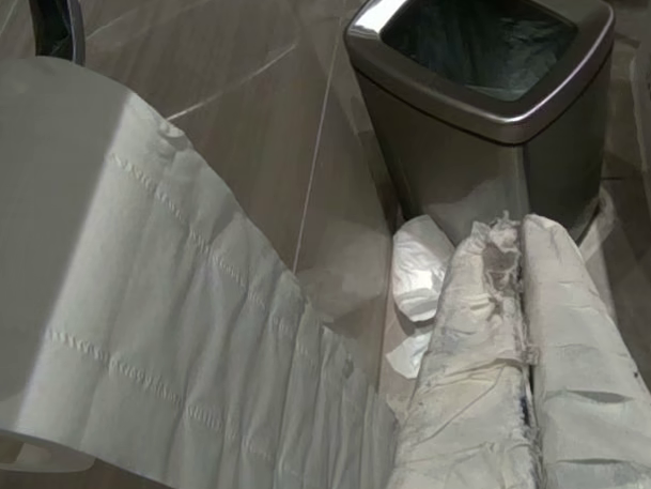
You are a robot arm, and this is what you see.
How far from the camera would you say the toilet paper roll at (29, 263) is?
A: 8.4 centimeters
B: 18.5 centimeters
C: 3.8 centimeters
B: 18.5 centimeters
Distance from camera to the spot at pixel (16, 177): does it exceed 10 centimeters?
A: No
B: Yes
B: Yes
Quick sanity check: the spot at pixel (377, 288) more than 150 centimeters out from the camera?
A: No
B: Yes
A: No
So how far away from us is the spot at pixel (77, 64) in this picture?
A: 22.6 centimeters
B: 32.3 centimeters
A: 22.6 centimeters
